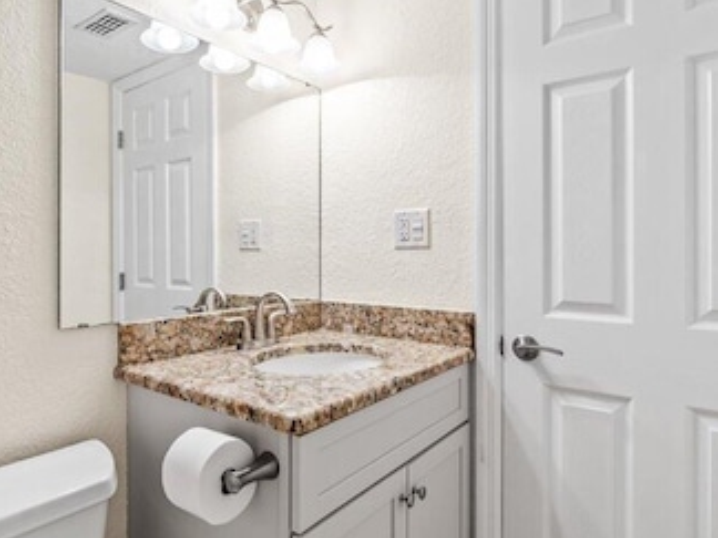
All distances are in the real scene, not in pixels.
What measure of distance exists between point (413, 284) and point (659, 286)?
2.15 ft

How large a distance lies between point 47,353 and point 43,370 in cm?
4

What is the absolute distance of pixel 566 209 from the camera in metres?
1.42

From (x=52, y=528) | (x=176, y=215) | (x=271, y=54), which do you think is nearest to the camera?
(x=52, y=528)

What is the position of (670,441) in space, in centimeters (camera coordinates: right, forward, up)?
(71, 132, -40)

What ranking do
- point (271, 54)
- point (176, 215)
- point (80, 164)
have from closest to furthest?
1. point (80, 164)
2. point (176, 215)
3. point (271, 54)

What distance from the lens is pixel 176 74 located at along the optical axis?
4.49 feet

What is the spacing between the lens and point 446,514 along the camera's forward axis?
57.1 inches

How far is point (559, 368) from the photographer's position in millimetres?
1441

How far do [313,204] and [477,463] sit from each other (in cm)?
98

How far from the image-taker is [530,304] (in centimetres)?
148

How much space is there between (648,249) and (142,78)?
1.31 meters

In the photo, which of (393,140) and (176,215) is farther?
(393,140)

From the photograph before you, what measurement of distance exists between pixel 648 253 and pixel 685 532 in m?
0.64

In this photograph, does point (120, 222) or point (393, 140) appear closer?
point (120, 222)

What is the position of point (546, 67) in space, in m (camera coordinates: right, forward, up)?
(0.48, 1.44, 0.54)

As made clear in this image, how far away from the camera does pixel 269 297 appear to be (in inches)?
63.5

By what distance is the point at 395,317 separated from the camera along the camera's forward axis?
5.63 ft

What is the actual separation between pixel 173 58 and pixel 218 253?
0.55 meters

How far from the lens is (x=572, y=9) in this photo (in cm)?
140

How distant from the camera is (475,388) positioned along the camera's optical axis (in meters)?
1.57

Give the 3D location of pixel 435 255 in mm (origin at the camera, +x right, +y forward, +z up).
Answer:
(221, 1649, 46)

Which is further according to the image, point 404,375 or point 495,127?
point 495,127
